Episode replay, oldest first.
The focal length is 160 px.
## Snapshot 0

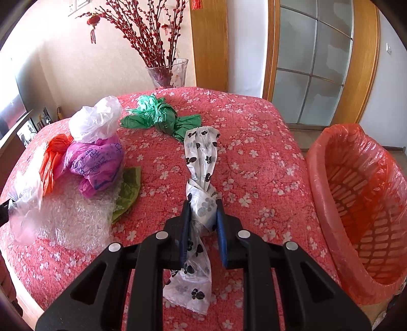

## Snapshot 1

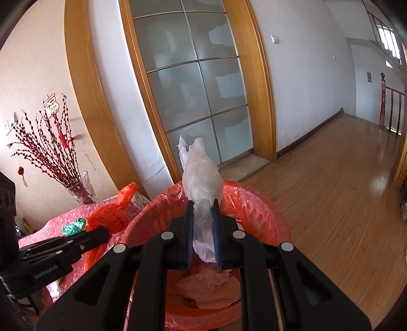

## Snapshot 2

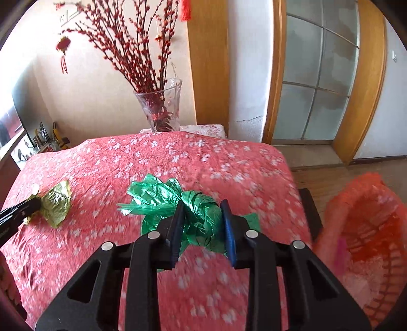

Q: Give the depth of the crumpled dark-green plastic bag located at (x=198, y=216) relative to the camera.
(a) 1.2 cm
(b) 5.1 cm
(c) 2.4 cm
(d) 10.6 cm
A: d
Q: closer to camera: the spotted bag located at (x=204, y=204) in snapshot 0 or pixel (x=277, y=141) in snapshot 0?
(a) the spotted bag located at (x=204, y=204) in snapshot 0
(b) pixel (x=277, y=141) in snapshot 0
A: a
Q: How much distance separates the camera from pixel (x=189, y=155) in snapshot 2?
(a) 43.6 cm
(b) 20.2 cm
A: b
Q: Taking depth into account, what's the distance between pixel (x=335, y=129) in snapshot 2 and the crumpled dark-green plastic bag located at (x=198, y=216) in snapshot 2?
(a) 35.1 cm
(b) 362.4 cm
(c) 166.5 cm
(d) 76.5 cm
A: c
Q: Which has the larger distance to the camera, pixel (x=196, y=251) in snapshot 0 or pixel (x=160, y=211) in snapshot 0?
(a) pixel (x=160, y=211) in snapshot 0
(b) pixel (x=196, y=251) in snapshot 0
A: a
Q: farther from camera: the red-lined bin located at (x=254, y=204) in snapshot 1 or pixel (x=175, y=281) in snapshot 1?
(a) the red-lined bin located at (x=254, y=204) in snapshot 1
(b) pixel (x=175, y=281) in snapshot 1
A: b
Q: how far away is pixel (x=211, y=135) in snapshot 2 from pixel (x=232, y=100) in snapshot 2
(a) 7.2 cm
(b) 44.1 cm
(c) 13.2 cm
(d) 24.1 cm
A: d
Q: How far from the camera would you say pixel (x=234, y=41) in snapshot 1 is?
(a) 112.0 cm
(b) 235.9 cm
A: a
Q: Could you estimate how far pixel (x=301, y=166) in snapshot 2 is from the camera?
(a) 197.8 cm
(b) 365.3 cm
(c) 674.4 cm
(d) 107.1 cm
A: d
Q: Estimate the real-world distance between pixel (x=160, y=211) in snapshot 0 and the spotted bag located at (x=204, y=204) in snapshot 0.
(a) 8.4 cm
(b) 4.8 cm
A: b
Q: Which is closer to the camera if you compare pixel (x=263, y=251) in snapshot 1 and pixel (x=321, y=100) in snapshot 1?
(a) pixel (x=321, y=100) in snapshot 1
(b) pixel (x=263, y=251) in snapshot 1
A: b
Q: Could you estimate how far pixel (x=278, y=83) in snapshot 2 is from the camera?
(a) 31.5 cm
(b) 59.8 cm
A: b
